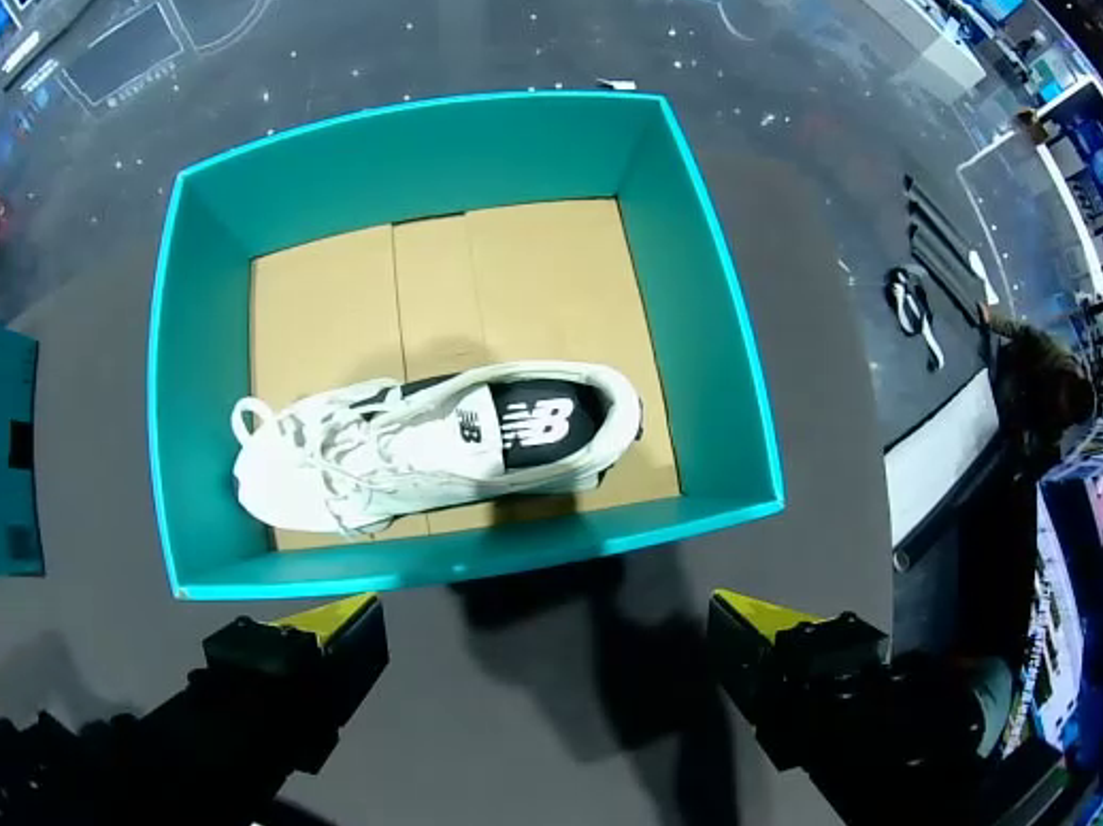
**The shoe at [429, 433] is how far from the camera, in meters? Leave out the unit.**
0.262

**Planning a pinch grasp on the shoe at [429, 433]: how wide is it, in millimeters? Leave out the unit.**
76

